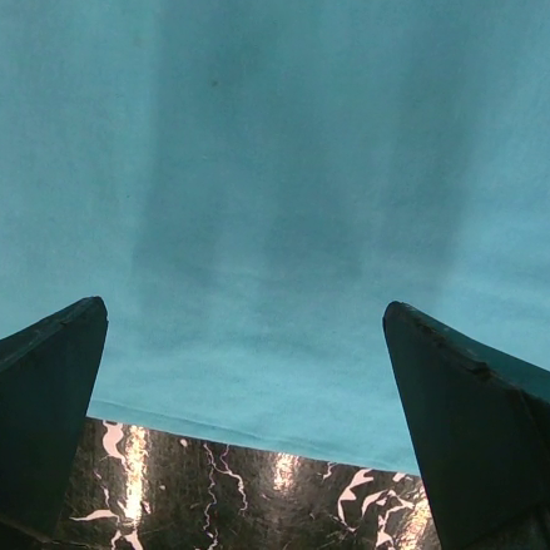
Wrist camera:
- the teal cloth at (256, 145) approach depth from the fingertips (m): 0.04
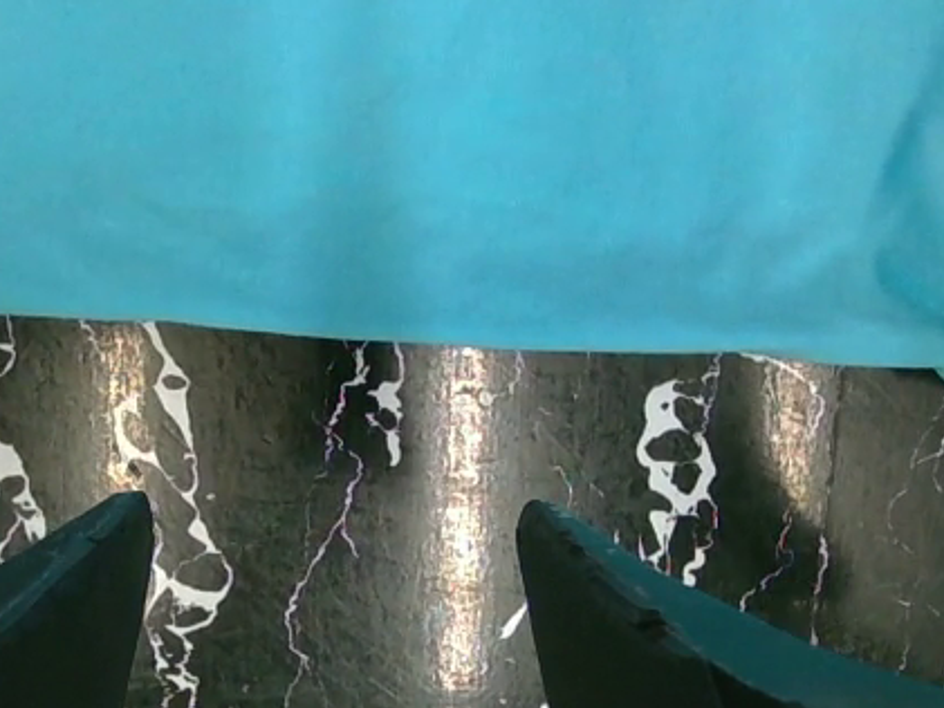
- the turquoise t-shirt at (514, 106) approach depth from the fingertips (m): 0.16
